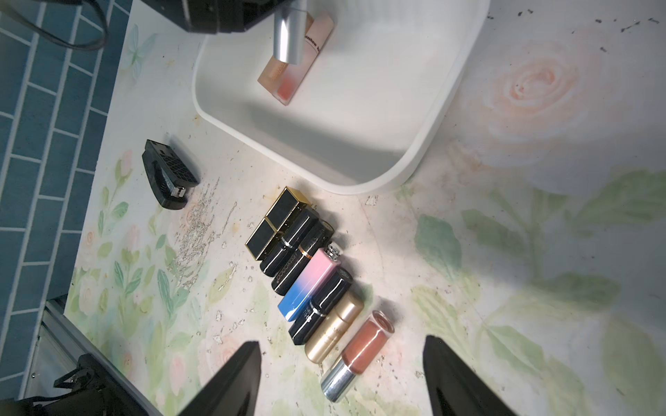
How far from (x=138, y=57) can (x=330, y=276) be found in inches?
21.31

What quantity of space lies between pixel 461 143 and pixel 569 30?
0.099 m

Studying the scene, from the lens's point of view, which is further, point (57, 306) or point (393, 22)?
point (57, 306)

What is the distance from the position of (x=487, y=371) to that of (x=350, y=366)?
98mm

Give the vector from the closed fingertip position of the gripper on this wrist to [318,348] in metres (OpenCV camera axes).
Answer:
(-0.016, 0.057, 0.107)

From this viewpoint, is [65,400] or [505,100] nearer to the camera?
[505,100]

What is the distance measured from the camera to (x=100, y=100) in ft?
1.634

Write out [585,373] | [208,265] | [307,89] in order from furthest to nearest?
[208,265], [307,89], [585,373]

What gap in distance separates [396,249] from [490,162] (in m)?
0.095

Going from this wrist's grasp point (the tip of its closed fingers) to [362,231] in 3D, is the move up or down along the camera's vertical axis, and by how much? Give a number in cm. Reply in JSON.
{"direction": "up", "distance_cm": 3.7}

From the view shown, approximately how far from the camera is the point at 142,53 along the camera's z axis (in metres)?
0.433

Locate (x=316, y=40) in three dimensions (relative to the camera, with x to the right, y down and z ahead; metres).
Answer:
(-0.021, -0.170, 0.244)

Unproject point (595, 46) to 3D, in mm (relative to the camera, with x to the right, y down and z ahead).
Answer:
(179, -109, 161)

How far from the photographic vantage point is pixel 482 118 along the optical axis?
18.5 cm

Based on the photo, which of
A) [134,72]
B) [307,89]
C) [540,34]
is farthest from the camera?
[134,72]

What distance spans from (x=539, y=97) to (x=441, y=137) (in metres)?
0.069

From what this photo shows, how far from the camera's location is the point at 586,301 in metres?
0.149

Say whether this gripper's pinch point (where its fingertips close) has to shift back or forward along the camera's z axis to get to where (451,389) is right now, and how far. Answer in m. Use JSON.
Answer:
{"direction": "back", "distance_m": 0.023}

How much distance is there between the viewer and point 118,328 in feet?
1.191

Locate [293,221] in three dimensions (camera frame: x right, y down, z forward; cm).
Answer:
(-4.0, 0.5, 22.6)

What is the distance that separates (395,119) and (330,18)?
12.5 cm

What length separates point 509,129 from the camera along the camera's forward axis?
17.7 centimetres

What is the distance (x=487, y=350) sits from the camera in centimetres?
16.7

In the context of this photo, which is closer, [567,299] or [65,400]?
[567,299]

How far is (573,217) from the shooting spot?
6.14 inches

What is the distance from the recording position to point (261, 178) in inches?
10.78

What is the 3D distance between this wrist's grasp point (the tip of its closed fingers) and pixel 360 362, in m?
0.108
